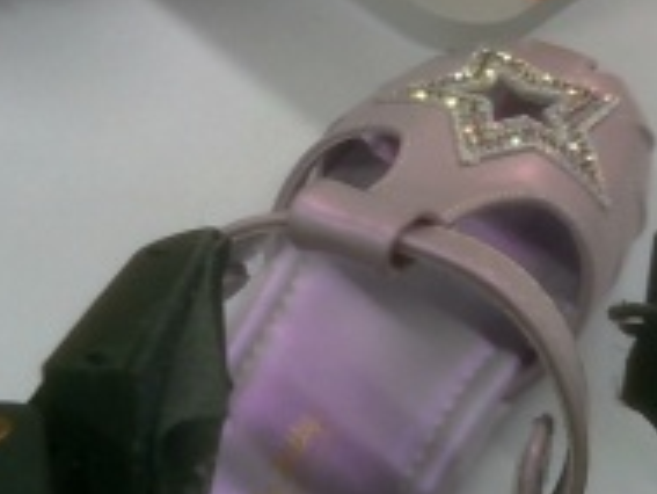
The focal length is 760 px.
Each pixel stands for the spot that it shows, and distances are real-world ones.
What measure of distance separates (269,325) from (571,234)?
0.058m

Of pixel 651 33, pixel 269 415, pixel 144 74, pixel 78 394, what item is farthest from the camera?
pixel 651 33

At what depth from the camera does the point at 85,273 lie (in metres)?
0.175

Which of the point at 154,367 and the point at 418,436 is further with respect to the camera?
the point at 418,436

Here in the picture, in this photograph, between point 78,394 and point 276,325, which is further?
point 276,325

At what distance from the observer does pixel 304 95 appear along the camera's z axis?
21.2 cm

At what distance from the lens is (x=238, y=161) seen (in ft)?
0.645

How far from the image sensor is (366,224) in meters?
0.105

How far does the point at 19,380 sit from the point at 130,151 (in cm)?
6.5

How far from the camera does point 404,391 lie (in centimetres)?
13.6

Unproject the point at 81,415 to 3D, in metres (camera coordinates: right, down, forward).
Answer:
(-0.022, 0.015, 0.069)

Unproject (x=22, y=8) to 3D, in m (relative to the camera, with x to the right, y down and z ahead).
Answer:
(-0.089, -0.069, 0.222)

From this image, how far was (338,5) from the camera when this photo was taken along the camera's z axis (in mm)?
235

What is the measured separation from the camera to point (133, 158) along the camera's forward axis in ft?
0.637

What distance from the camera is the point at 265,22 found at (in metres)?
0.228

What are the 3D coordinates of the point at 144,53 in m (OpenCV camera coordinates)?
(-0.052, -0.055, 0.216)

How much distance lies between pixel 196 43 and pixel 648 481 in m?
0.165

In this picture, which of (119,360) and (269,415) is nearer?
(119,360)

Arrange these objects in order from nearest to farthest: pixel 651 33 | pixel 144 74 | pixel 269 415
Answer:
1. pixel 269 415
2. pixel 144 74
3. pixel 651 33

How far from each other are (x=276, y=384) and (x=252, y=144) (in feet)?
0.278

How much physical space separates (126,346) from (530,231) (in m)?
0.088

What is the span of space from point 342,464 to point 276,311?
30mm

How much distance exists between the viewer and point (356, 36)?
8.97 inches
